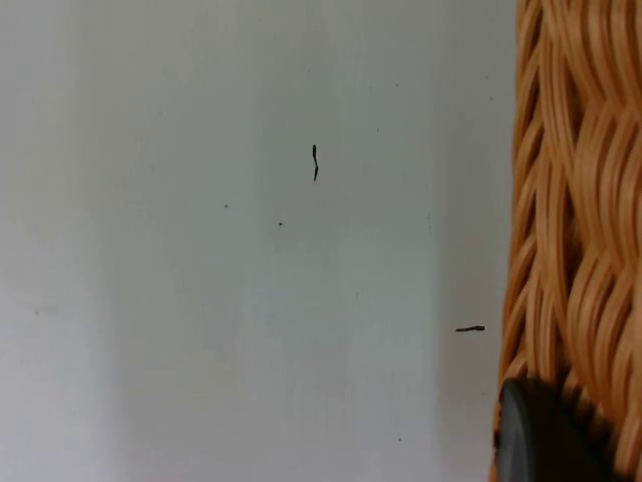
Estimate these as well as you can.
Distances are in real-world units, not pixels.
straight-line distance pixel (87,179) to pixel (118,30): 5cm
nearer item, pixel (87,179) vs pixel (410,309): pixel (87,179)
line length pixel (486,44) to pixel (247,248): 12cm
range delta pixel (486,44) minus pixel (118,30): 4cm
pixel (55,145) camera distance: 21cm
depth reading for pixel (54,43): 20cm
viewer distance to pixel (247,248): 23cm
